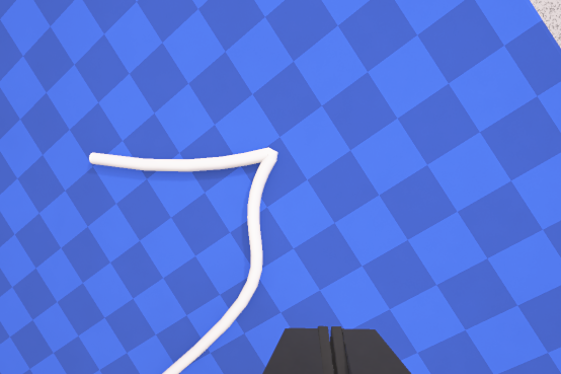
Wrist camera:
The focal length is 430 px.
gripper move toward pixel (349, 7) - Right 1.7 cm, up 6.4 cm and forward 13.6 cm.
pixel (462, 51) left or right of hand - Right.
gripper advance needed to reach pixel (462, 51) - 11.8 cm.
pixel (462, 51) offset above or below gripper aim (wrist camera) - Up 4.9 cm.
